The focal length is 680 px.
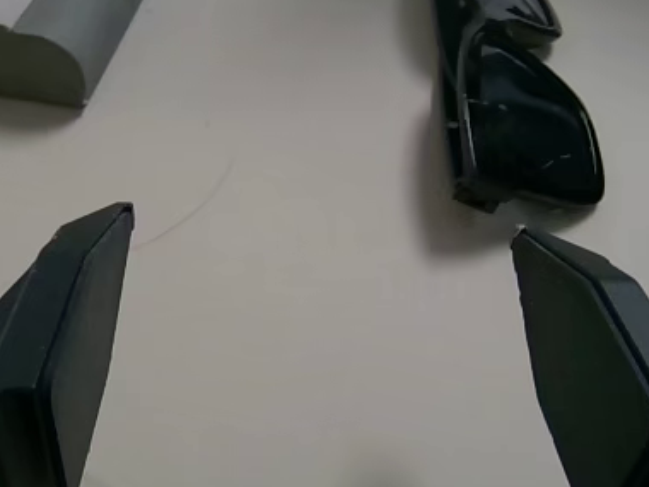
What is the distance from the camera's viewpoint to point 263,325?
16.9 cm

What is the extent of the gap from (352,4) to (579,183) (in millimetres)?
115

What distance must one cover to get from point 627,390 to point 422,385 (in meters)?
0.076

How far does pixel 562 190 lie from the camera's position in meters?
0.200

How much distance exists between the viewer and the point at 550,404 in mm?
114

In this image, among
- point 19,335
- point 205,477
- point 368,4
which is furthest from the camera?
point 368,4

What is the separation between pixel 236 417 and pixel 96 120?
10.7 centimetres

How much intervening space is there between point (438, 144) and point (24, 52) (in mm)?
130

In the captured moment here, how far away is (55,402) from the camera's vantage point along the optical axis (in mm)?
81

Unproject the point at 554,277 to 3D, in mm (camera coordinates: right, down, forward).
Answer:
(37, 5, 113)

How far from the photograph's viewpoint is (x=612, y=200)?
0.213 m

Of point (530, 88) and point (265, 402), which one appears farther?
point (530, 88)

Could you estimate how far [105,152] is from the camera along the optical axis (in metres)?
0.197

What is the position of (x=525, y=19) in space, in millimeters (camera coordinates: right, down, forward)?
(71, -80, 244)

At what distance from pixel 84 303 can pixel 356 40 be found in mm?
181

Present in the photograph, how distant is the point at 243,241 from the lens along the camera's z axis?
0.184 m

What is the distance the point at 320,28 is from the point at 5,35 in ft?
0.370

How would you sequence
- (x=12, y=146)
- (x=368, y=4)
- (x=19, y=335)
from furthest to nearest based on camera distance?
(x=368, y=4), (x=12, y=146), (x=19, y=335)

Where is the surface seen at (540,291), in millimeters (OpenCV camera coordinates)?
(36, 8, 119)

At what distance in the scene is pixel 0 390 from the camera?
75mm

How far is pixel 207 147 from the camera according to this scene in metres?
0.204

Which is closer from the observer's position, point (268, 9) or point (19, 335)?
point (19, 335)

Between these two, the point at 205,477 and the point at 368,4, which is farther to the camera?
the point at 368,4
